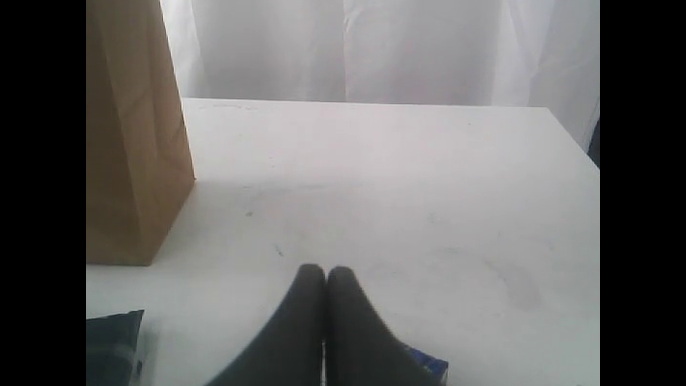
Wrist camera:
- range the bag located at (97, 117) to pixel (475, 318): 30.6 cm
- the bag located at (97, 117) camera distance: 33.2 cm
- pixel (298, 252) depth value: 42.0 cm
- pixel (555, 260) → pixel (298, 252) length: 21.6 cm
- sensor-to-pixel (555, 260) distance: 40.6 cm
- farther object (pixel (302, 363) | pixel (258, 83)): pixel (258, 83)
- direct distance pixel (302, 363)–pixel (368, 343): 1.3 cm
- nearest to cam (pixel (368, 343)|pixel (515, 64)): pixel (368, 343)
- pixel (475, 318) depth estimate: 35.2 cm
